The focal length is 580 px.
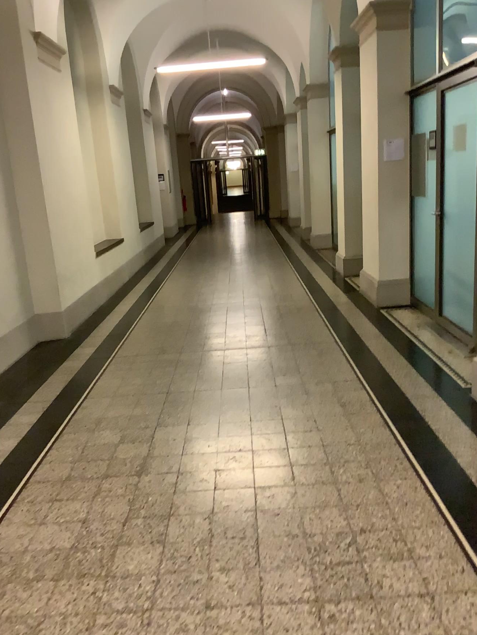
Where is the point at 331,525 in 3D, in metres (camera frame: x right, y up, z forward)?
(0.40, -0.91, 2.53)

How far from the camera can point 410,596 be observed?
209cm

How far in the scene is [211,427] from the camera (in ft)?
11.9

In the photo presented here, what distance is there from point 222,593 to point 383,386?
88.6 inches

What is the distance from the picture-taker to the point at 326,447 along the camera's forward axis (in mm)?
3258

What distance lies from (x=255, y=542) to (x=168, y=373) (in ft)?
7.76

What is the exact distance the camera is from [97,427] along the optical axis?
3.72 meters

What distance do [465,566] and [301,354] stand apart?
9.04 ft

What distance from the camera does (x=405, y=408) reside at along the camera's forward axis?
3.69 m

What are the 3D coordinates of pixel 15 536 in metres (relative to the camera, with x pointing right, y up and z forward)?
(-1.01, -0.99, 2.61)

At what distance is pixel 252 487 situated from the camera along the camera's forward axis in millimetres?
2887

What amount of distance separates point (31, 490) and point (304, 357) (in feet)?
8.20

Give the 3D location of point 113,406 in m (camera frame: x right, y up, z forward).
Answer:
(-0.88, -0.63, 4.07)

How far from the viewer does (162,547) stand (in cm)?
246

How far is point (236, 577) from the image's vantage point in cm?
224

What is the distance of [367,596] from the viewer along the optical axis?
2102mm

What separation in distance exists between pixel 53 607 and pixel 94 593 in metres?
0.15

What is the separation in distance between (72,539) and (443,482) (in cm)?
174
